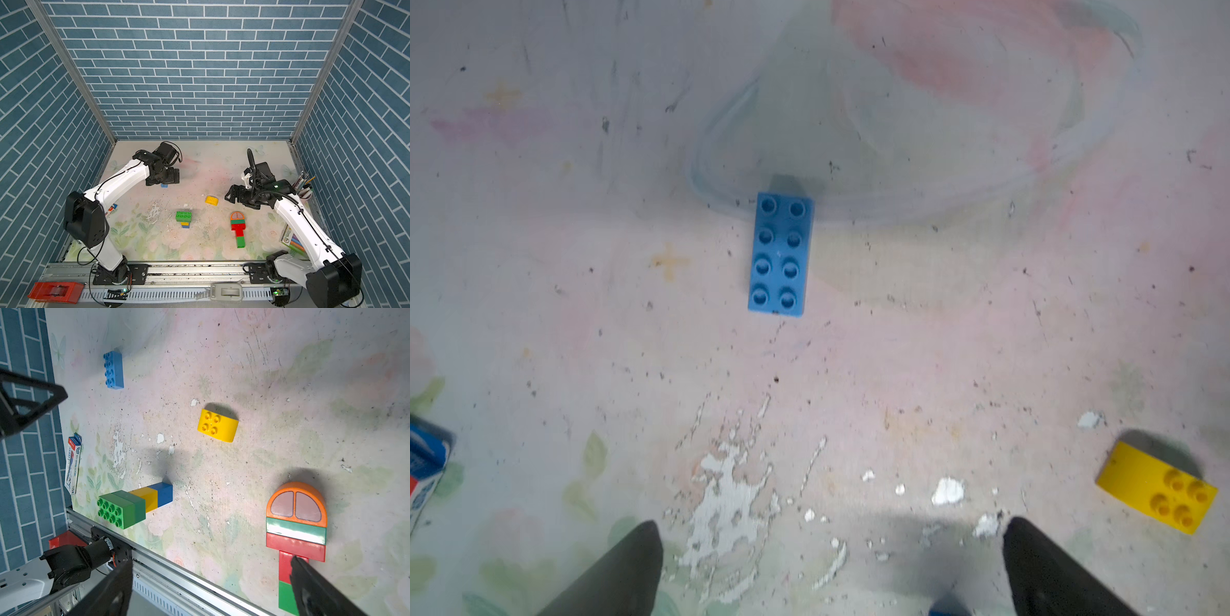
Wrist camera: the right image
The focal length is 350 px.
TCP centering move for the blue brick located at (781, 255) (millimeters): left 30; up 31
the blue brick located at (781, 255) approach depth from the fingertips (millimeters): 135
